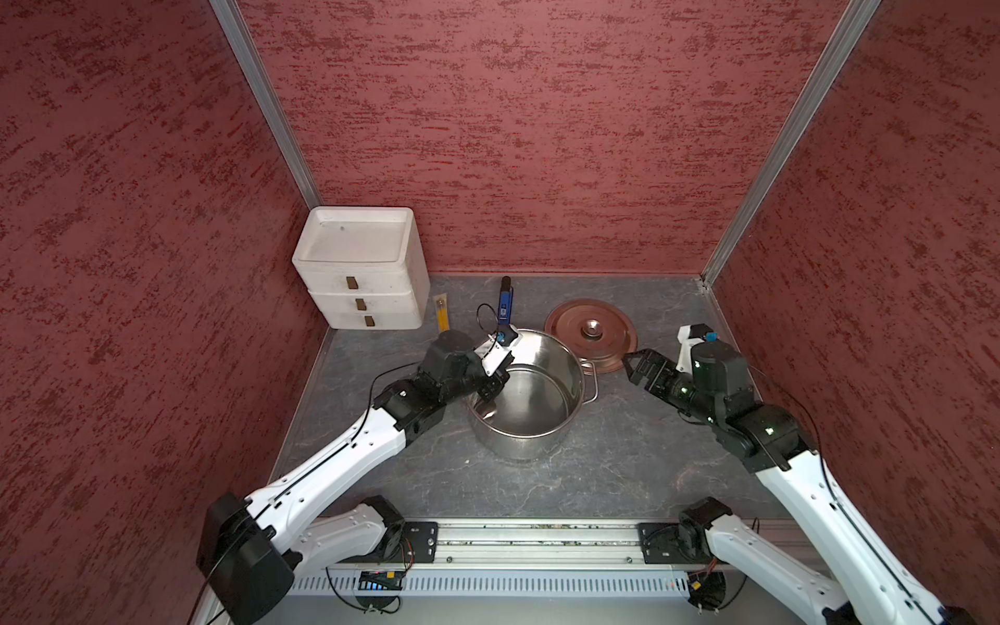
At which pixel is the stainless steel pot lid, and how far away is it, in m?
(601, 332), 1.069 m
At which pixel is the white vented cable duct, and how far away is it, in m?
(326, 582), 0.710 m
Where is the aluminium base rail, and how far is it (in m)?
(463, 545), 0.767 m
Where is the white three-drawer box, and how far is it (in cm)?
(361, 267), 91.4 cm
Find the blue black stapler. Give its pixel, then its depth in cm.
(507, 290), 113.6 cm
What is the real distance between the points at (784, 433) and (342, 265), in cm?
91.0
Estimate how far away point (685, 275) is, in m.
1.254
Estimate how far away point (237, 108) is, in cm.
77.0
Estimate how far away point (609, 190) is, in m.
1.028
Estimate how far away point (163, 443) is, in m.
0.607
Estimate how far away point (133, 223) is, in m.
0.557
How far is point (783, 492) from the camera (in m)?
0.458
